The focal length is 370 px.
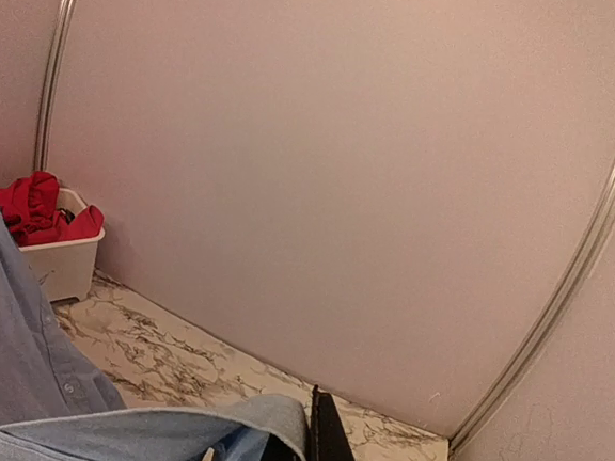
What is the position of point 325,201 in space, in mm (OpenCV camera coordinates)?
(30, -50, 631)

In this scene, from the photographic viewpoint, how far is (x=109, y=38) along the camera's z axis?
2.166 ft

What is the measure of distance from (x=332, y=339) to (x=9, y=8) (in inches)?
39.54

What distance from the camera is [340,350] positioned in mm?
697

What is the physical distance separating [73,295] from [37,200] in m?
0.236

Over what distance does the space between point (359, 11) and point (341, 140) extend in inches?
8.79

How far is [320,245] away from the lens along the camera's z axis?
65.3 centimetres

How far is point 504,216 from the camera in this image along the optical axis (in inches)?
21.76

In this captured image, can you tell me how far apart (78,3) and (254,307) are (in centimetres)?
84.4

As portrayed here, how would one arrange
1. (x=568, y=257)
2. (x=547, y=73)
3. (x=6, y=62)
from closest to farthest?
(x=547, y=73) < (x=568, y=257) < (x=6, y=62)

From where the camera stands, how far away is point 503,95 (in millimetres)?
504

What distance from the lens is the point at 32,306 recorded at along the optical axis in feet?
0.981

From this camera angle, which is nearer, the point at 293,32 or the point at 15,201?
the point at 293,32

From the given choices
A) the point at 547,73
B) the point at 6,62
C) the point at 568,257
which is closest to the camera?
the point at 547,73

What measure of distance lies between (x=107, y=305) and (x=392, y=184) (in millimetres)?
640

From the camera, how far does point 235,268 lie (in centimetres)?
71.2

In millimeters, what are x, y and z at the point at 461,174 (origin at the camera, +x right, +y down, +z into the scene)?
(250, -90, 557)

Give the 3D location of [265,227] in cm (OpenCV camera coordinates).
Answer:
(-7.7, -0.5, 67.4)

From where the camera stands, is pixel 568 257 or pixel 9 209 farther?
pixel 9 209

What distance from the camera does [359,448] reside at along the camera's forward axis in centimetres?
59.6

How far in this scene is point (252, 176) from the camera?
2.148 feet

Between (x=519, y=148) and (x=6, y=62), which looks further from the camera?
(x=6, y=62)

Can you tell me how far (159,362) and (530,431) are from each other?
67.5 cm
